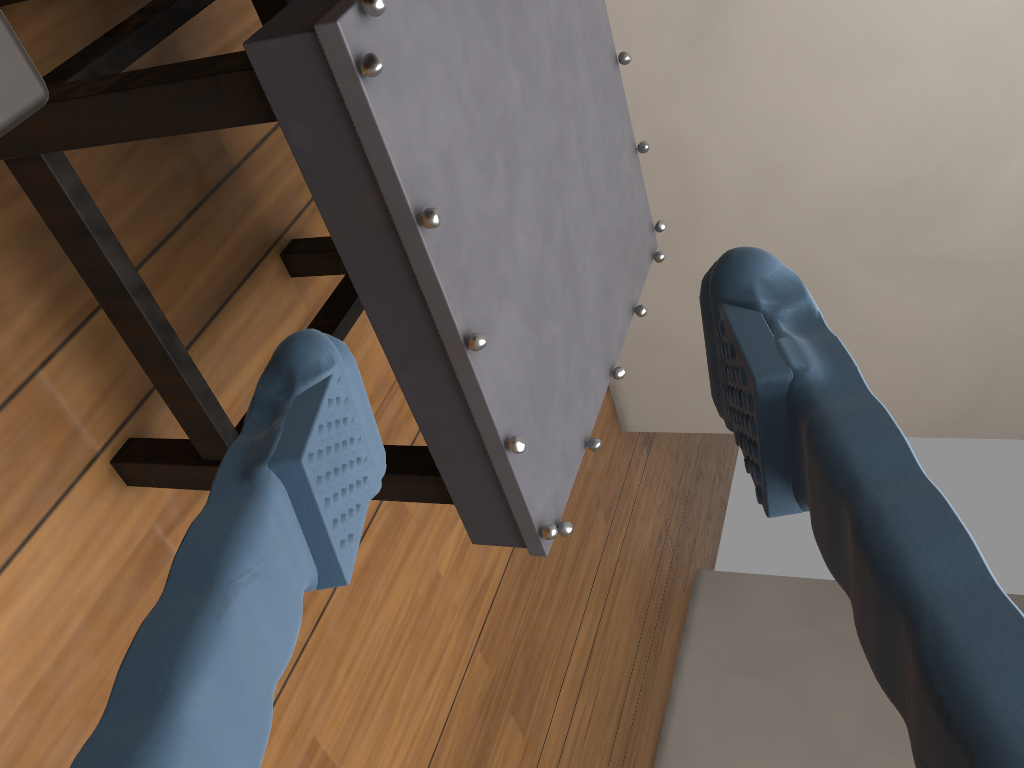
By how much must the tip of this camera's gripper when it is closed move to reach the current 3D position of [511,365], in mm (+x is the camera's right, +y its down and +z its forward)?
(-5, -15, 703)

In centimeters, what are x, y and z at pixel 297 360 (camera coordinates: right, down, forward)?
(-3.7, -0.4, 16.5)

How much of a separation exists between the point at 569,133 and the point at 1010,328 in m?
1.783

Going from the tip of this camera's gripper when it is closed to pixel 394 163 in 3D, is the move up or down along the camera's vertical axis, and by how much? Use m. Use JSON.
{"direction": "up", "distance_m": 0.157}

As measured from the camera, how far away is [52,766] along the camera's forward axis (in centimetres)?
109.3

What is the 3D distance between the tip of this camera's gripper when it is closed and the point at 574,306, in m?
0.860

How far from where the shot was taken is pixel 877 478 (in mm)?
114

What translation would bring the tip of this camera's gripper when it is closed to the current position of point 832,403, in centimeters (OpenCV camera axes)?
(3.9, 0.4, -4.7)

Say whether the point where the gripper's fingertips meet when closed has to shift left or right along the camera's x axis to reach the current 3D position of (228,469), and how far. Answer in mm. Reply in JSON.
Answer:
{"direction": "left", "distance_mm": 47}

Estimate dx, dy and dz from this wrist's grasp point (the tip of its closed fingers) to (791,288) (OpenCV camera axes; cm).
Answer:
(4.1, -1.4, -2.1)

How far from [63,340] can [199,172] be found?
1.070 feet

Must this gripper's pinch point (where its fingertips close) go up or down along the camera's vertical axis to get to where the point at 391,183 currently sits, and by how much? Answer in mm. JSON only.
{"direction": "up", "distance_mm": 145}

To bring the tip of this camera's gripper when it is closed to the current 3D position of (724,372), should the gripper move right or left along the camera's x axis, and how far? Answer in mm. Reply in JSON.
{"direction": "right", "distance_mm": 32}

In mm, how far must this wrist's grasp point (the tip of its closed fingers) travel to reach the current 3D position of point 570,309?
848

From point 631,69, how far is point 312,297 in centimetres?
107.0

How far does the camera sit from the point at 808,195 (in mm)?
2289

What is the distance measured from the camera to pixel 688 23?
6.893 feet

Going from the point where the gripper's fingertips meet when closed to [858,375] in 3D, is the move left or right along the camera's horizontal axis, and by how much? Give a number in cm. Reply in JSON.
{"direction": "right", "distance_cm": 4.4}

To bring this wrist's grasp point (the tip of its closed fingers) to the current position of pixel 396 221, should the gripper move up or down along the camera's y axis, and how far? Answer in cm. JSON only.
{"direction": "up", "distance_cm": 12.1}

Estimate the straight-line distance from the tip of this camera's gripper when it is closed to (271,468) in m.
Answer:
0.054
